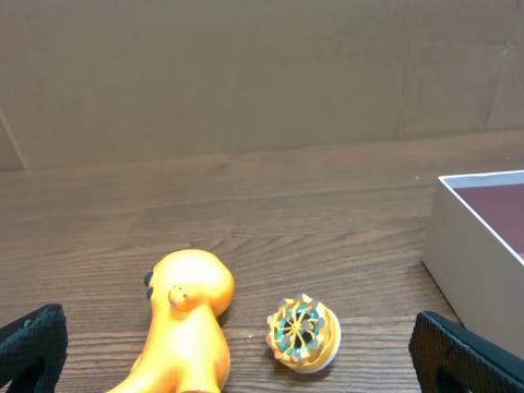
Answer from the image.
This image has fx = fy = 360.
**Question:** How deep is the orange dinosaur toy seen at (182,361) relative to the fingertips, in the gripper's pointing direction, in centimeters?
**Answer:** 7.0

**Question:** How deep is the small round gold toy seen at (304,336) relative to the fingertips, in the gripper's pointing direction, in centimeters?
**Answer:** 10.7

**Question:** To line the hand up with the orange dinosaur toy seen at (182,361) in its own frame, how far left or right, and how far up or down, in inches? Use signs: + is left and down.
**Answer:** 1.3, 4.0

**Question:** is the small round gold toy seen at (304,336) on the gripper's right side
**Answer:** Yep

